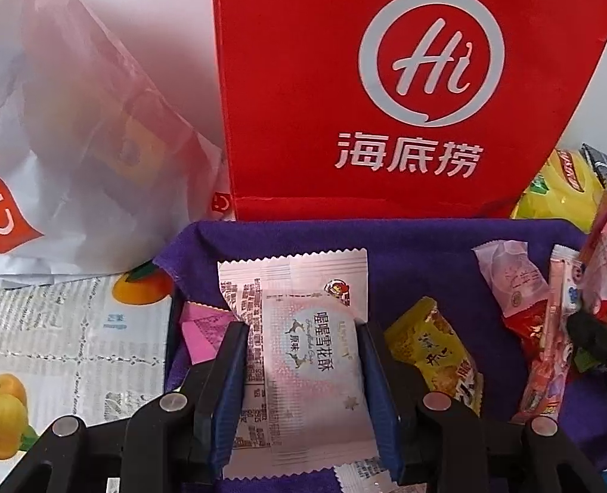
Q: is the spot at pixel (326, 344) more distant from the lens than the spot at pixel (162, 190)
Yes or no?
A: no
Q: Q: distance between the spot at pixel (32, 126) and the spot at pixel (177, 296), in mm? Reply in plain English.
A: A straight line from the spot at pixel (32, 126) to the spot at pixel (177, 296) would be 129 millimetres long.
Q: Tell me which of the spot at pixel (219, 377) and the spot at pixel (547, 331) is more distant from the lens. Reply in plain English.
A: Between the spot at pixel (219, 377) and the spot at pixel (547, 331), the more distant from the lens is the spot at pixel (547, 331).
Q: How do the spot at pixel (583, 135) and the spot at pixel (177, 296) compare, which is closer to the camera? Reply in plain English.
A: Depth-wise, of the spot at pixel (583, 135) and the spot at pixel (177, 296), the nearer is the spot at pixel (177, 296).
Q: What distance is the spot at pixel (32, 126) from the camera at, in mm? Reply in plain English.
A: In this image, the depth of the spot at pixel (32, 126) is roughly 128 millimetres.
